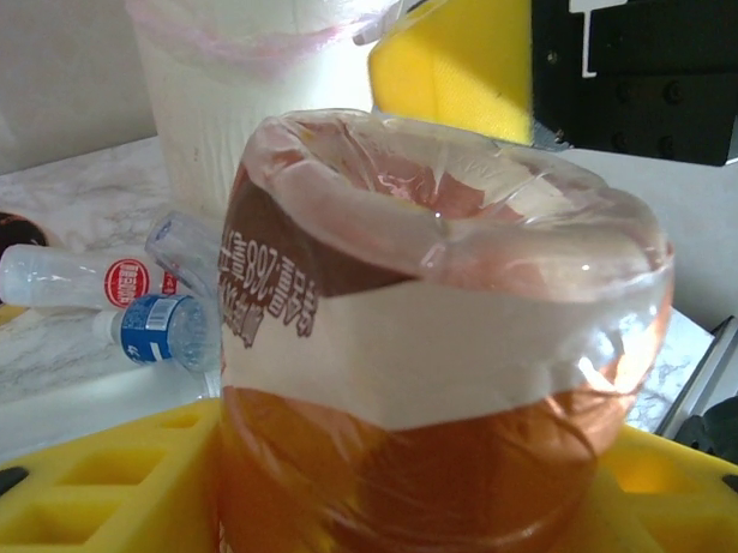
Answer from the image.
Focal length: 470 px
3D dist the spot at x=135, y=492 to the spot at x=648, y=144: 159 mm
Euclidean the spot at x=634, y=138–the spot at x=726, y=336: 609 mm
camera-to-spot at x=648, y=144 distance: 144 mm
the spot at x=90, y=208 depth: 549 mm
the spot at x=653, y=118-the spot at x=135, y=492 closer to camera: the spot at x=135, y=492
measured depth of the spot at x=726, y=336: 607 mm
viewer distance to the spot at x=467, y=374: 54 mm
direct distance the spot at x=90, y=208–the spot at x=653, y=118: 583 mm
